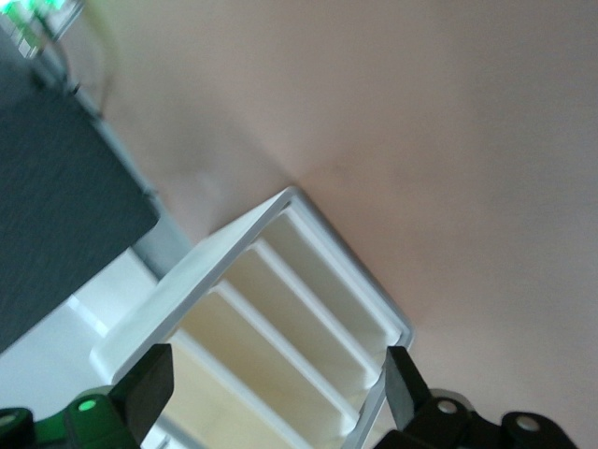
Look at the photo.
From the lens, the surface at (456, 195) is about 33 centimeters away.
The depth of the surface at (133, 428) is 12 centimeters.
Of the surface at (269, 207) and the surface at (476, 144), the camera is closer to the surface at (476, 144).
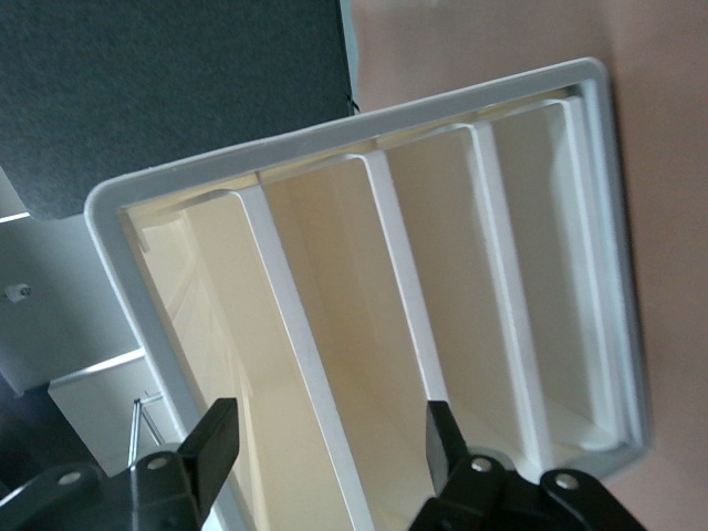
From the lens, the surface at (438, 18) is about 40 centimeters away.
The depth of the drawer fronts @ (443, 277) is 30 centimeters.
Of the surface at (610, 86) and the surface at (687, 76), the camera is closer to the surface at (687, 76).
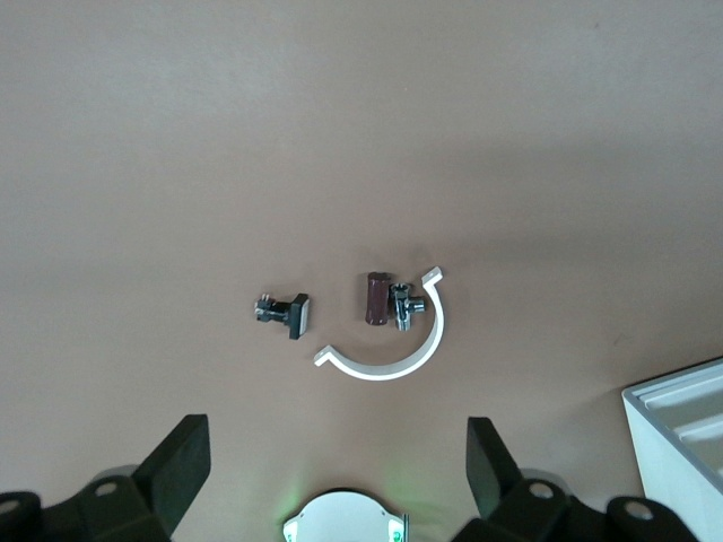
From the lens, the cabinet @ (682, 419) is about 55 centimeters away.
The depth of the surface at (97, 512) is 10 centimeters.
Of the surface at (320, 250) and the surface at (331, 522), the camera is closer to the surface at (320, 250).
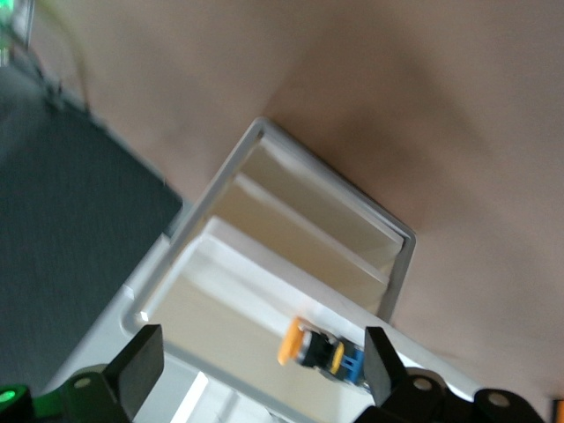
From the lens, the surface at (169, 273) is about 34 centimeters away.
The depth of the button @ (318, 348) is 24 centimeters.
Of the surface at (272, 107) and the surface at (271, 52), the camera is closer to the surface at (271, 52).
